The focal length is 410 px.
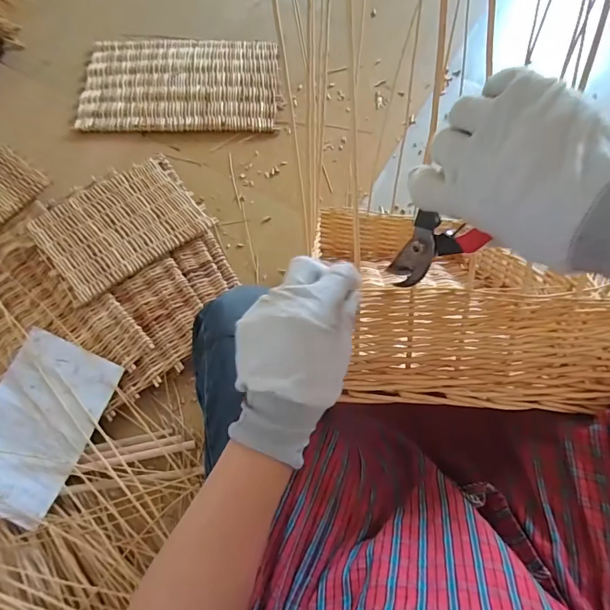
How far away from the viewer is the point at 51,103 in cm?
123.4

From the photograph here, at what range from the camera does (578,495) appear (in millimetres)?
406

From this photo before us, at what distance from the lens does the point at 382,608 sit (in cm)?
32.2

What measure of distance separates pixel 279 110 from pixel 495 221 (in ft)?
3.120

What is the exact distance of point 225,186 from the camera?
40.01 inches

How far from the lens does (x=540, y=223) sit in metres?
0.231

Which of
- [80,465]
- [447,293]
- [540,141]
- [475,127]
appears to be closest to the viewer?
[540,141]

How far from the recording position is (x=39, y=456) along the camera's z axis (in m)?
0.751

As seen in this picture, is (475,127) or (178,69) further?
(178,69)

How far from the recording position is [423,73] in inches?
30.52

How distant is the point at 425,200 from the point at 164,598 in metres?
0.333

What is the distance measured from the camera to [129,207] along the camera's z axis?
3.032 ft

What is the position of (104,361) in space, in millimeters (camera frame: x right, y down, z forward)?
(-394, 111, 803)

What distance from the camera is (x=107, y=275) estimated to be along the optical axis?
85.5 cm

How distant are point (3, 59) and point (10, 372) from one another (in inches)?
36.32

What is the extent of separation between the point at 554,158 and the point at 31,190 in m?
1.052

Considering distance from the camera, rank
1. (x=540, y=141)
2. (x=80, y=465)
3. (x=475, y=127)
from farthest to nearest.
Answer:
1. (x=80, y=465)
2. (x=475, y=127)
3. (x=540, y=141)

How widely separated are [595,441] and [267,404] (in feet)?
1.133

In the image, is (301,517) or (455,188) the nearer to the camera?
(455,188)

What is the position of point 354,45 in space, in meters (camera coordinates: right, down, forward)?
(0.136, -0.710, 1.119)

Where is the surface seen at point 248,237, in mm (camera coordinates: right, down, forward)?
(-133, -158, 966)

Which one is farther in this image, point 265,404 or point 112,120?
point 112,120

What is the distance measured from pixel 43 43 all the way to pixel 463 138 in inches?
55.47
